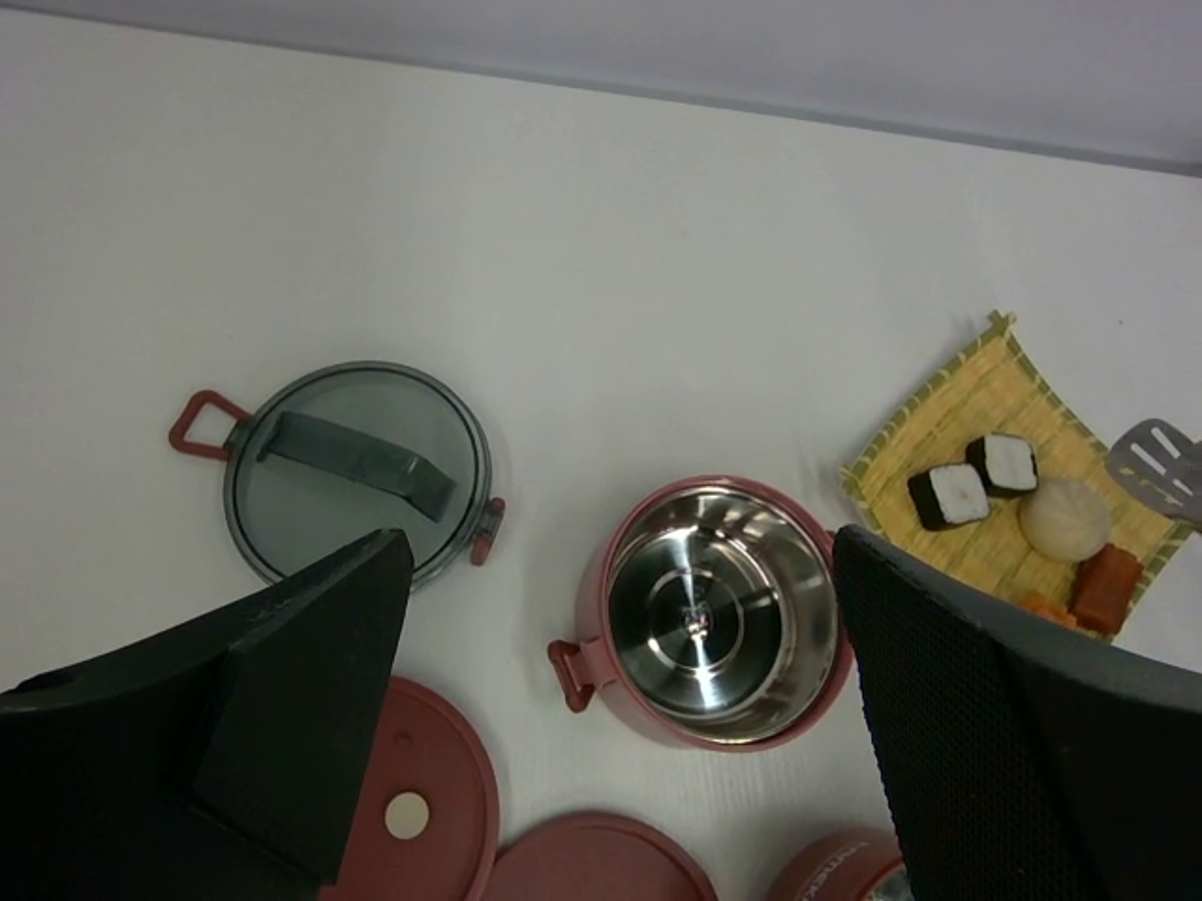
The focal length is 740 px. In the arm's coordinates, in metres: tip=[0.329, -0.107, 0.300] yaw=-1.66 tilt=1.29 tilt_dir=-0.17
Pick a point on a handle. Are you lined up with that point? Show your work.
Handle: pixel (566, 657)
Going straight down, the gripper lands at: (493, 685)
Error right in the image ~ 0.034 m
Error up in the image ~ 0.012 m
Image right, in the arm's axes = (cos(yaw), sin(yaw)) = (cos(-1.66), sin(-1.66)) = (-0.089, -0.996)
Image up, in the arm's axes = (-sin(yaw), cos(yaw)) = (0.996, -0.089)
Move = error right * image right + error up * image up = 0.034 * (-0.089, -0.996) + 0.012 * (0.996, -0.089) = (0.009, -0.035) m
Goal = tip + move = (0.329, -0.107) + (0.009, -0.035) = (0.338, -0.142) m
Length of the move = sqrt(0.009**2 + (-0.035)**2) = 0.036 m
Lined up (within 0.02 m)? 0.036 >= 0.02, so no
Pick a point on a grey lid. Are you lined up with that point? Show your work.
Grey lid: pixel (365, 449)
Going straight down, the gripper lands at: (493, 685)
Error right in the image ~ -0.078 m
Error up in the image ~ 0.105 m
Image right, in the arm's axes = (cos(yaw), sin(yaw)) = (cos(-1.66), sin(-1.66)) = (-0.089, -0.996)
Image up, in the arm's axes = (-sin(yaw), cos(yaw)) = (0.996, -0.089)
Move = error right * image right + error up * image up = -0.078 * (-0.089, -0.996) + 0.105 * (0.996, -0.089) = (0.112, 0.068) m
Goal = tip + move = (0.329, -0.107) + (0.112, 0.068) = (0.441, -0.039) m
Length of the move = sqrt(0.112**2 + 0.068**2) = 0.131 m
Lined up (within 0.02 m)? 0.131 >= 0.02, so no
